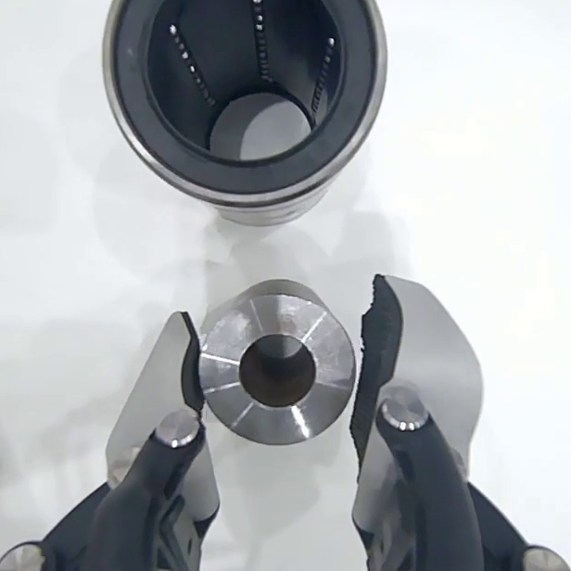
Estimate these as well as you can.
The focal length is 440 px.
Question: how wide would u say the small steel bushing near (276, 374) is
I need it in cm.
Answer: 4 cm

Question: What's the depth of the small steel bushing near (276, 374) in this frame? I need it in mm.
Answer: 104 mm

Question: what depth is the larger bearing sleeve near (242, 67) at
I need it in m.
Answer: 0.12 m

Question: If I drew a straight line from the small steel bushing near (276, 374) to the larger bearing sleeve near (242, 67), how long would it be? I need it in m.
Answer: 0.09 m

